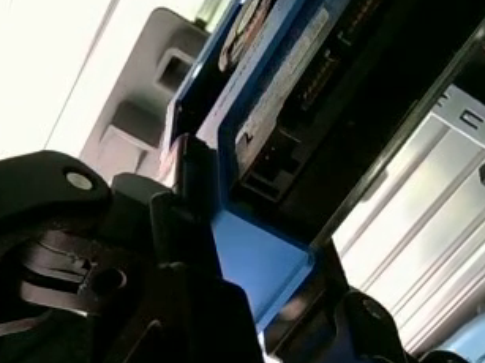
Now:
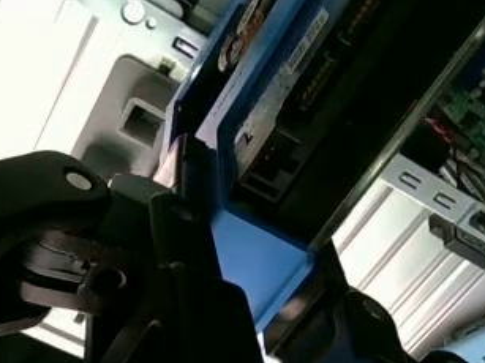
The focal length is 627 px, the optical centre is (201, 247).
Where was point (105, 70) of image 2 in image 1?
[139, 23]
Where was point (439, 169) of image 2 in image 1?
out of view
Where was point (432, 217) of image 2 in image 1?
out of view
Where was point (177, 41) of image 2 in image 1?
out of view
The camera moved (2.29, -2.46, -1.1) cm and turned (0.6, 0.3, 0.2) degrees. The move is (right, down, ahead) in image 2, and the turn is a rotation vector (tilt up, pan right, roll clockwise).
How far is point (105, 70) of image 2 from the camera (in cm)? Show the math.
Same point in image 1: (139, 23)
Lens distortion: small
Without the rotation = (139, 23) rotated by (-0.6, -0.3, -0.2) degrees = (135, 30)
Parallax in y = 30 - 70 = -40 px
Pixels from centre = 30 - 247 = -217 px
Depth = (focal length · move down - pixels from centre · move ahead) / parallax = (627 · (-2.46) - (-217) · (-1.1)) / (-40) = (-1542.42 - 238.7) / (-40) = -1781.12 / (-40) = 44.5 cm
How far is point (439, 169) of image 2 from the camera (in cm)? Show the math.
Same point in image 1: out of view, so can't triangulate
Estimated depth ≈ 31.5 cm
